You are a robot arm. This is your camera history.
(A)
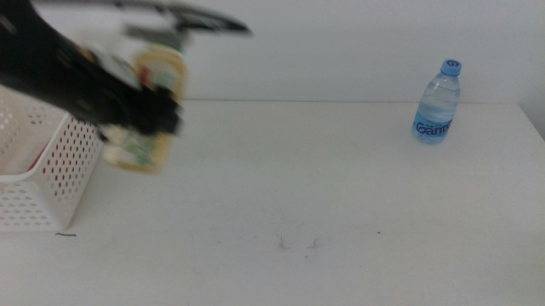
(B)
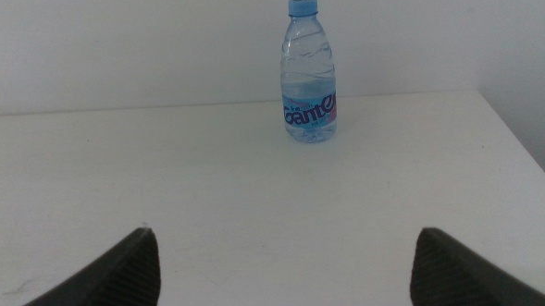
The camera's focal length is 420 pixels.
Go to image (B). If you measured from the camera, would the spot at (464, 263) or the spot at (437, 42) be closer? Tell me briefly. The spot at (464, 263), by the look of it.
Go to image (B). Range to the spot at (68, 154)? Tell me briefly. 0.536 m or so.
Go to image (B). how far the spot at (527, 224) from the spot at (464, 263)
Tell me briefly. About 0.322 m apart.
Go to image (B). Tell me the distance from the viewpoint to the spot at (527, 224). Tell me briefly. 0.363 m or so.
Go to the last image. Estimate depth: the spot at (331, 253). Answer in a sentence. It's about 0.352 m away.
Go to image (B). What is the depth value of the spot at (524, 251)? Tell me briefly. Somewhere near 0.336 m.
